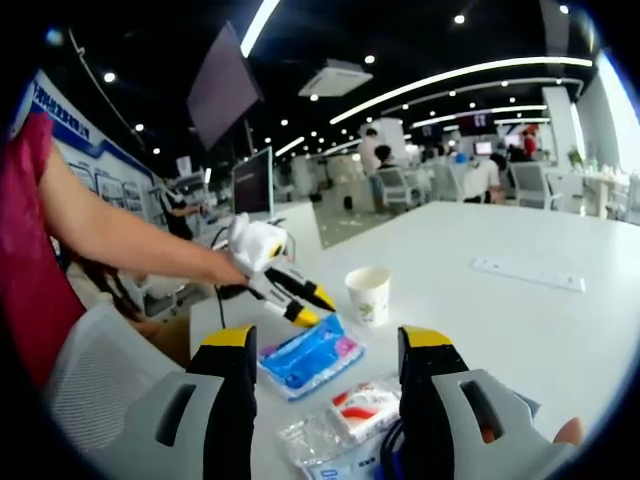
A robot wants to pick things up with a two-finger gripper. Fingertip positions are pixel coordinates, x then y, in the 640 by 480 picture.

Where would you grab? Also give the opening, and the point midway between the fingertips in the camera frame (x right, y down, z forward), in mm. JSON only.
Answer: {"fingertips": [[342, 296], [397, 287]], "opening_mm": 90, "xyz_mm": [73, 90, 326]}

